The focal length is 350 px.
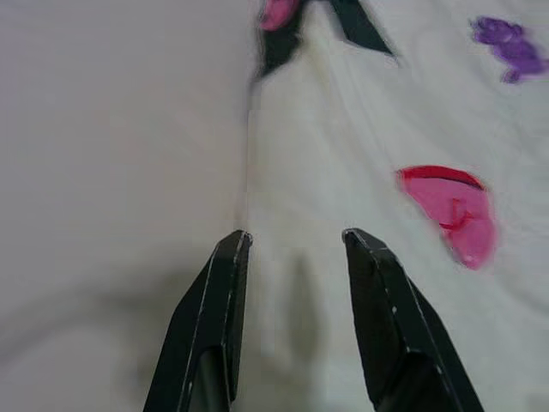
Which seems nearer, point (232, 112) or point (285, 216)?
point (285, 216)

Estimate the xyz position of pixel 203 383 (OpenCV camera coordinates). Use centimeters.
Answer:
(-1.4, 3.3, 6.5)

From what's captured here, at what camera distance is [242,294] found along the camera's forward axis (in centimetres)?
9.0

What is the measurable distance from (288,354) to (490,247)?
130mm

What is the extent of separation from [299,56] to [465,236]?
6.06 inches

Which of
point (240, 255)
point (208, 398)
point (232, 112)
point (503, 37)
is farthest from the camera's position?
point (503, 37)

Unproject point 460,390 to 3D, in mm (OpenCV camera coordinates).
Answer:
(32, 33, 61)

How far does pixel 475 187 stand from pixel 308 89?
11.8 centimetres

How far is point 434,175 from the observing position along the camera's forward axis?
209 mm

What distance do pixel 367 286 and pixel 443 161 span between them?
0.518 feet

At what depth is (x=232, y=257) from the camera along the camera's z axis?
8.6 centimetres

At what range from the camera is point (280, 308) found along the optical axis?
148 mm

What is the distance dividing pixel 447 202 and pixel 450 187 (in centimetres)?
1.3

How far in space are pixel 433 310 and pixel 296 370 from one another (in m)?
0.08

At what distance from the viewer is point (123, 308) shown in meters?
0.17

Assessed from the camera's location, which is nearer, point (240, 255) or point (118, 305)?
point (240, 255)

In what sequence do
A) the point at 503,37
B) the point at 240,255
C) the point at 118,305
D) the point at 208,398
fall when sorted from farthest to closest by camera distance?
the point at 503,37 → the point at 118,305 → the point at 240,255 → the point at 208,398

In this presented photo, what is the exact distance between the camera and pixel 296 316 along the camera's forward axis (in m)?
0.14

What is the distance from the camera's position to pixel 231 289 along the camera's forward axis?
0.255ft

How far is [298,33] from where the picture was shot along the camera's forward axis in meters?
0.25

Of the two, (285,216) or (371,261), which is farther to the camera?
(285,216)

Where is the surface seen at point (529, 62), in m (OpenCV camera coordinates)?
(0.240, -0.134, 0.334)

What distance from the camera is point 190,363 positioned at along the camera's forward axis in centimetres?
6.4
